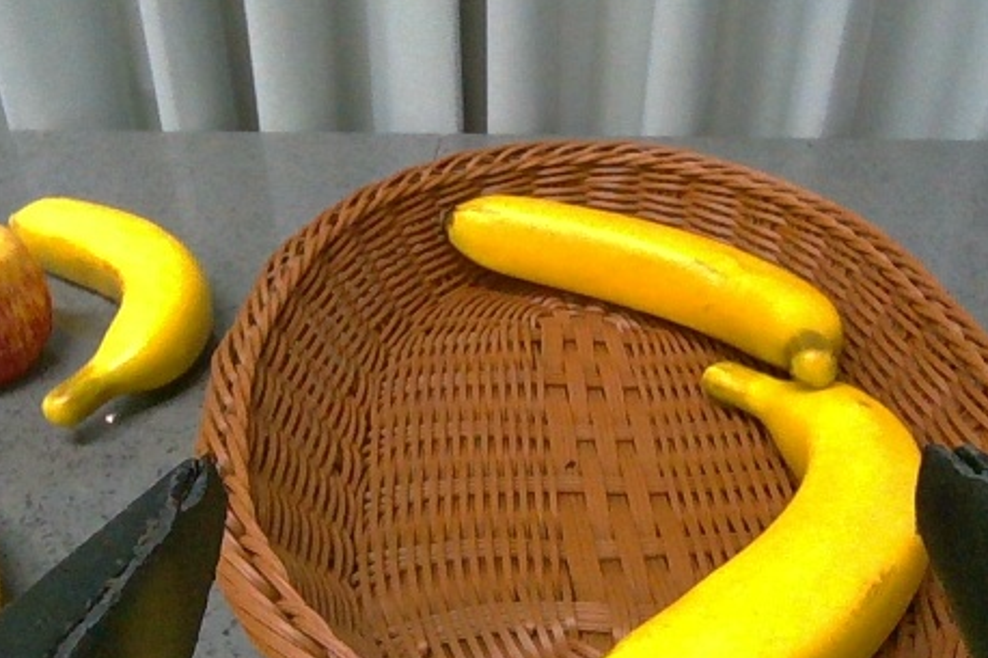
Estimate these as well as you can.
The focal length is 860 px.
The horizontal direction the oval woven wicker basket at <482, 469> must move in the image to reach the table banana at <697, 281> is right.
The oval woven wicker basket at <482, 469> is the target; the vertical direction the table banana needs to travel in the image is down.
